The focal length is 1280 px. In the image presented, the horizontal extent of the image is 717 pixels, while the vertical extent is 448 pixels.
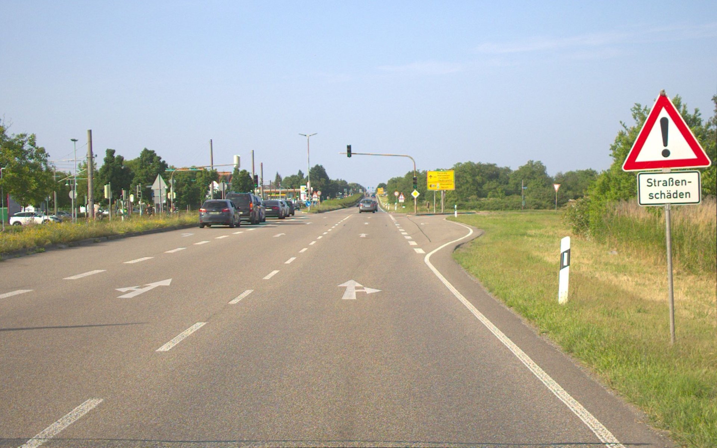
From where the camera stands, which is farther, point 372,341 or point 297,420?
point 372,341

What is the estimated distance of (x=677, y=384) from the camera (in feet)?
31.0

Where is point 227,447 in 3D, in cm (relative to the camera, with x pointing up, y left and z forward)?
(-138, 79, 780)

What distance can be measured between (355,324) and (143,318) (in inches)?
105

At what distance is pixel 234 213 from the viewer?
6482cm

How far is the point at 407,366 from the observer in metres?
11.5

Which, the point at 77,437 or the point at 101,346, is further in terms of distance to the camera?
the point at 101,346

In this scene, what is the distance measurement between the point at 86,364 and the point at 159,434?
3534 millimetres

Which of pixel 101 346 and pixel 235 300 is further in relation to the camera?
pixel 235 300

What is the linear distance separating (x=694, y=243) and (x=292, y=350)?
17.2 meters

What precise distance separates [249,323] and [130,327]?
145 centimetres

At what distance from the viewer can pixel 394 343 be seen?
1334cm

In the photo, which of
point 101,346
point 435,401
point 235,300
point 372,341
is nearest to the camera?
point 435,401

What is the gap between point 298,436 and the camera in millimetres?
8168

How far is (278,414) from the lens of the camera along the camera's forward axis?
8.99 meters

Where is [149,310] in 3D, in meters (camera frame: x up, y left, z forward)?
(-1.20, 2.76, 17.05)

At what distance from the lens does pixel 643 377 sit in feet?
33.3

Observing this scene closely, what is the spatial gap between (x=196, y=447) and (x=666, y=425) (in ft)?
10.1

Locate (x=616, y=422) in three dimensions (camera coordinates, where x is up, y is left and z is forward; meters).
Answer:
(-1.37, -1.76, 8.67)

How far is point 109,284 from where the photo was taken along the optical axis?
72.3ft

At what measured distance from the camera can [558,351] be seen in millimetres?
12646

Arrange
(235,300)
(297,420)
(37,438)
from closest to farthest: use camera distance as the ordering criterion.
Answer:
(37,438) < (297,420) < (235,300)

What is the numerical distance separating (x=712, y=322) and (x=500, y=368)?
4693mm
